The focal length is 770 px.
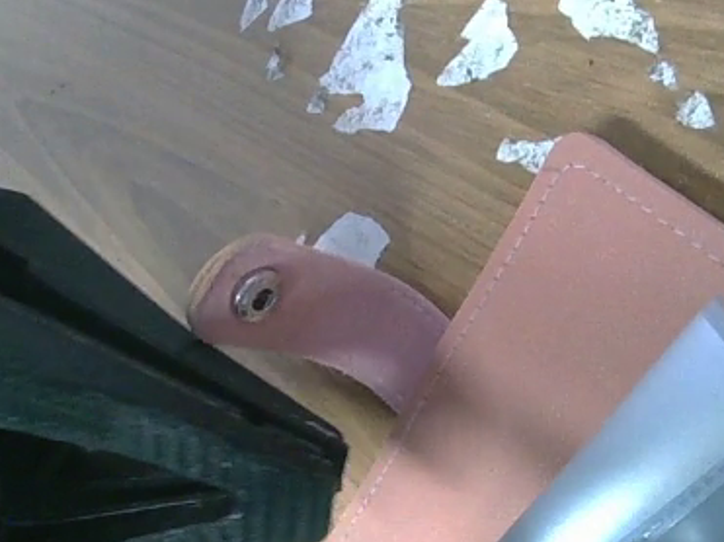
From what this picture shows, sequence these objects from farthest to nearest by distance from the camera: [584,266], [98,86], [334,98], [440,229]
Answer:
[98,86] → [334,98] → [440,229] → [584,266]

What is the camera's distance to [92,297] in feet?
0.408

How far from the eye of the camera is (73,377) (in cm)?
10.7

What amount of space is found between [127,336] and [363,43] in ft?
0.272

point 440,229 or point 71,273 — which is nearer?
point 71,273

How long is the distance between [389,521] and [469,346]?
4.1cm

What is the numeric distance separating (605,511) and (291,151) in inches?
4.46

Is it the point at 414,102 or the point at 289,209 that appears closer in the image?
the point at 414,102

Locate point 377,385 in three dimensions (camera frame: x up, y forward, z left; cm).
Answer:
(-2.1, 14.2, -0.3)

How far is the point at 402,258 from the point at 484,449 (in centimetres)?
4.2

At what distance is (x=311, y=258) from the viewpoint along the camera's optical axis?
0.419 feet

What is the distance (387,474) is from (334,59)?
91 mm

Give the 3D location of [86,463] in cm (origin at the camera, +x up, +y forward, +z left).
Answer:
(-3.6, 14.1, 5.2)

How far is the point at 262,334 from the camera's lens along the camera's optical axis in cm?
12.6

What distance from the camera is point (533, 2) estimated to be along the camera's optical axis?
13.5 centimetres

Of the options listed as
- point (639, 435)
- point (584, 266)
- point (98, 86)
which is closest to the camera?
point (639, 435)

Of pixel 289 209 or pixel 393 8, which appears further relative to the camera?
pixel 289 209

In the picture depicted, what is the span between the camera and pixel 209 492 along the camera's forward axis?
126mm

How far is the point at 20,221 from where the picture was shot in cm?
13.3

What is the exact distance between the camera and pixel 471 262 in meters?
0.141

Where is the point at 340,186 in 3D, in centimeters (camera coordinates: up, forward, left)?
(1.8, 17.0, 0.5)

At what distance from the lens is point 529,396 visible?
0.129 metres

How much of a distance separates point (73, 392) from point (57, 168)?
212 mm
